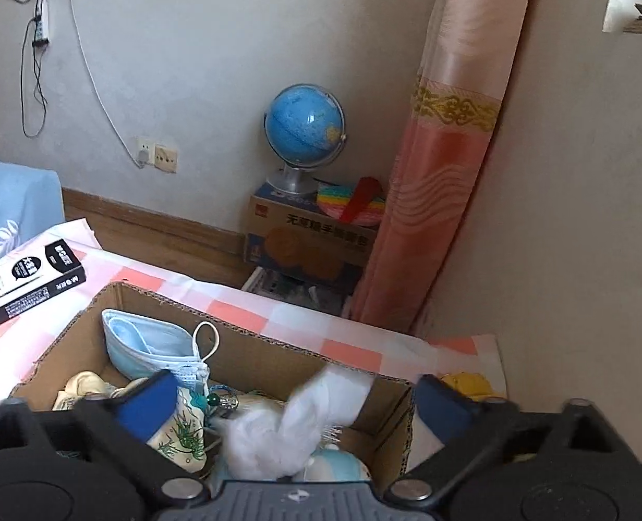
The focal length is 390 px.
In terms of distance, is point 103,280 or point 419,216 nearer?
point 103,280

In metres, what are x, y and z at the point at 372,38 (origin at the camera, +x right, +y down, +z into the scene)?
(0.143, -0.599, 0.920)

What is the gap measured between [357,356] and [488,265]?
281mm

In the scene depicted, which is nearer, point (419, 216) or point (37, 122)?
point (419, 216)

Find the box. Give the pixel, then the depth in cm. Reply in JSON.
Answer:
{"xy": [67, 346], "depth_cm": 21.1}

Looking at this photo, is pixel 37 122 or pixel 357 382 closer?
pixel 357 382

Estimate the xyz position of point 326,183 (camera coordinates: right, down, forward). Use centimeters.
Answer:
(1.6, -22.3, 111.2)

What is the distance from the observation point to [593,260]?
264 millimetres

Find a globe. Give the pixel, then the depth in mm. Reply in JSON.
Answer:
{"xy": [305, 125], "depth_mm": 884}

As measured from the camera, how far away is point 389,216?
0.751 meters

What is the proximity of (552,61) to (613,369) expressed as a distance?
0.420 metres

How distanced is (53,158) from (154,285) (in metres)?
1.401

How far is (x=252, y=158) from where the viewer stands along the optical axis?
1.170 metres

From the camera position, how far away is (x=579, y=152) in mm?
320

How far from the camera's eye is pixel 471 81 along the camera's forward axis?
1.857 ft

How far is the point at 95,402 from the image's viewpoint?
0.254 feet

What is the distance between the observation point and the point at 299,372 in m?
0.254

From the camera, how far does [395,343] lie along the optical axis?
370 millimetres

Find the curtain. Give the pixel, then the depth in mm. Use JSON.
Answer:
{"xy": [447, 138], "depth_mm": 625}

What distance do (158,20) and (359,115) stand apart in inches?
27.69
